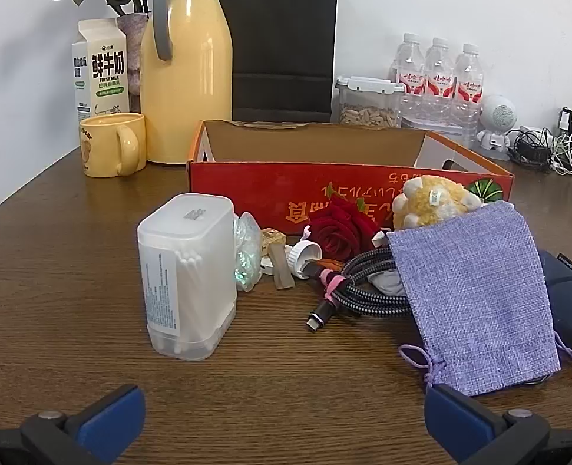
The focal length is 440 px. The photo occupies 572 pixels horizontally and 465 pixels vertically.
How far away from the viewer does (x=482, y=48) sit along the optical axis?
812 mm

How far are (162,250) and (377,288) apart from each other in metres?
0.174

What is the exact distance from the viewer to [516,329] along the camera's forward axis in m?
0.243

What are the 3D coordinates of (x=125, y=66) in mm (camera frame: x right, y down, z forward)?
(-264, -282, 666)

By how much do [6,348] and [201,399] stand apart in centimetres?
14.6

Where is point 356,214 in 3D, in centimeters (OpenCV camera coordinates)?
(5.4, -1.4, 33.9)

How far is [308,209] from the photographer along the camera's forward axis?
40.4 cm

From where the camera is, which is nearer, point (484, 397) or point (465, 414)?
point (465, 414)

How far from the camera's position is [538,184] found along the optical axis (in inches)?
27.33

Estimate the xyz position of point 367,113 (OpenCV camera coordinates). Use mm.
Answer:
(140, -208, 736)

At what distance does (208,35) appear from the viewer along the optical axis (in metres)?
0.577

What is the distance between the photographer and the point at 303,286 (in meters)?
0.335

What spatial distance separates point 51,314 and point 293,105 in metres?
0.566

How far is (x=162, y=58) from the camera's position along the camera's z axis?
0.554 m

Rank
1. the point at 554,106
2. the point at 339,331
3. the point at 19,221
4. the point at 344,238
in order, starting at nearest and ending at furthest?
the point at 339,331 → the point at 344,238 → the point at 19,221 → the point at 554,106

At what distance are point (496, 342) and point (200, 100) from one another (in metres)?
0.509

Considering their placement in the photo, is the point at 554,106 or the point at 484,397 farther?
the point at 554,106

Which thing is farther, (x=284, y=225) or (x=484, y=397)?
(x=284, y=225)

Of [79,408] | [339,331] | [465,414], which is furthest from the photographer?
[339,331]

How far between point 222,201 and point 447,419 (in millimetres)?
191

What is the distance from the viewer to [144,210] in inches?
18.50

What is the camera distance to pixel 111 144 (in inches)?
21.95

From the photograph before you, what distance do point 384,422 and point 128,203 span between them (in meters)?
0.385
